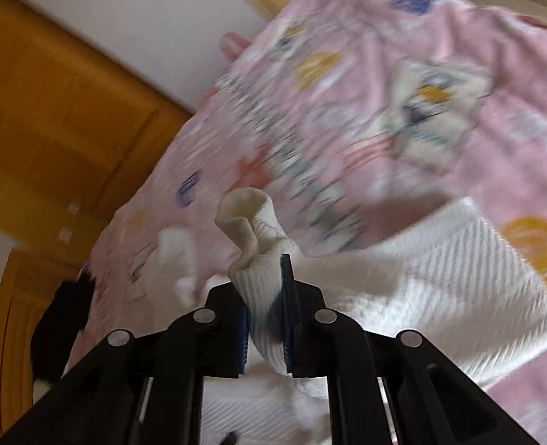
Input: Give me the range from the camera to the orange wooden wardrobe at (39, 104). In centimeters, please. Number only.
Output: 114.6
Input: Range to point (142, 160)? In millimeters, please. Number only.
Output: 1669
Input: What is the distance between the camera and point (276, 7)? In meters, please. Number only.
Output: 1.369
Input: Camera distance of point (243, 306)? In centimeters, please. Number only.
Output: 9.2
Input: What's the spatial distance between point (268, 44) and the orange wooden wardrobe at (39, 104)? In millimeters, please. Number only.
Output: 1487
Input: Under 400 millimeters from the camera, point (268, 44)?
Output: No.
